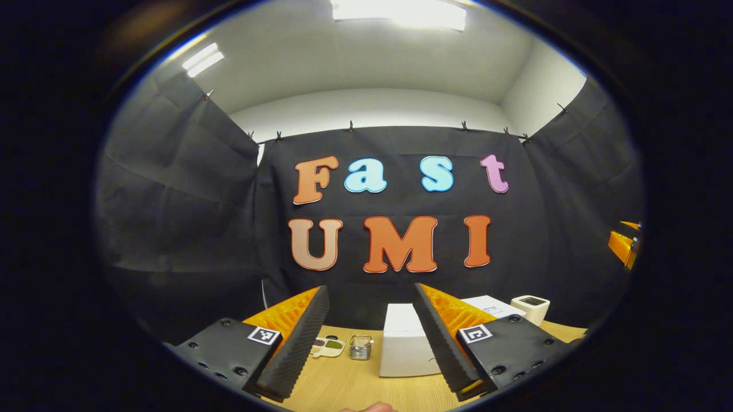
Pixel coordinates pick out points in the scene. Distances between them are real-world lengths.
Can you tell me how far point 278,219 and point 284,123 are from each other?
6.610 ft

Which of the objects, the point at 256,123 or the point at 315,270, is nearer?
the point at 315,270

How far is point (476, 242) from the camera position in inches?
30.98

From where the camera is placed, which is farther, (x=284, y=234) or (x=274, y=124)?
(x=274, y=124)

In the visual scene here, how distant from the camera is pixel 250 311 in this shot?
2.340 ft

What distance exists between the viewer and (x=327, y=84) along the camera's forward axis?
2100 mm

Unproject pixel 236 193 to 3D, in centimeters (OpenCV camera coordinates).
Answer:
(-74.6, -9.5, 86.3)

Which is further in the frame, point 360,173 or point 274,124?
point 274,124

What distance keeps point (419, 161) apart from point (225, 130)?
4.040 ft

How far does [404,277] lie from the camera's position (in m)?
0.813

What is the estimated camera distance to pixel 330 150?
3.671 feet

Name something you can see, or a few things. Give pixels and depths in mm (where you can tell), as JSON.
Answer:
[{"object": "small metal-and-glass jar", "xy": [359, 347]}, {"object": "table", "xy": [343, 383]}, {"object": "plain white box", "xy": [401, 340], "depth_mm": 338}]

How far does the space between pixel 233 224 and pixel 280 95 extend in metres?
2.772

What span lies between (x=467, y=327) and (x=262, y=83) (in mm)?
3397

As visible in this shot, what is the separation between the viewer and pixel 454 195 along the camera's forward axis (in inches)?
35.10

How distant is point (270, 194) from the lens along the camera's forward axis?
3.400ft

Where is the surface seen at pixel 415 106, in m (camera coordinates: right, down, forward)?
(0.652, -1.530, 2.021)

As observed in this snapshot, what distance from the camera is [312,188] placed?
3.314 ft
